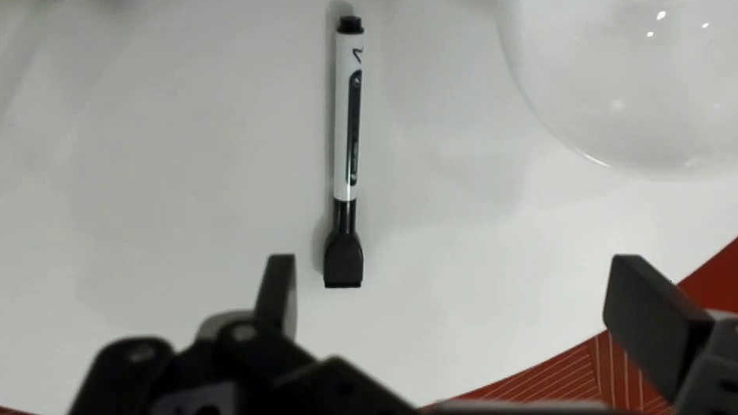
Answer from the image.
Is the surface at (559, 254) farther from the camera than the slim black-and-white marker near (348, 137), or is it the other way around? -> the surface at (559, 254)
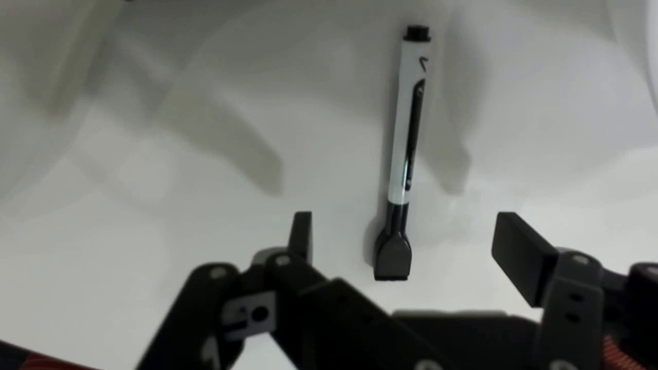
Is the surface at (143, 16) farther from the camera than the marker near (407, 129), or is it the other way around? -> the marker near (407, 129)
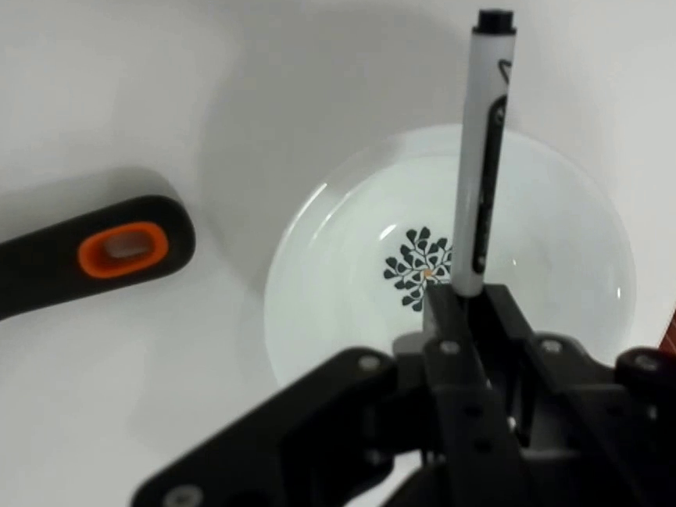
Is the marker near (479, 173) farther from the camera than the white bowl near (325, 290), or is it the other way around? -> the white bowl
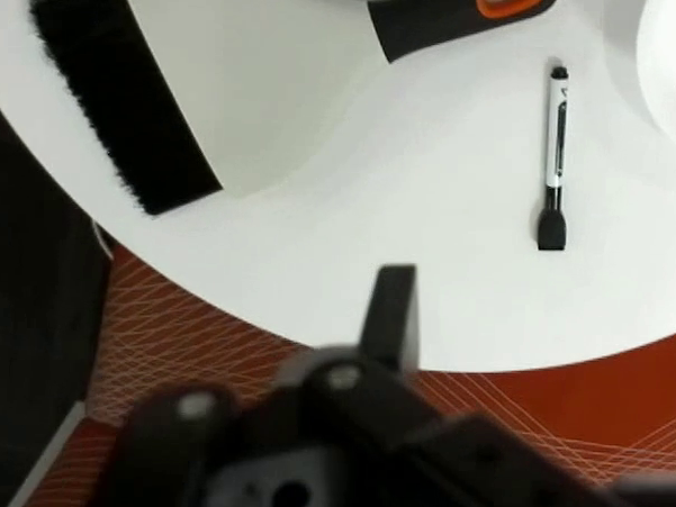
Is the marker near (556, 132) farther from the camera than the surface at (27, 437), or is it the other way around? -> the surface at (27, 437)
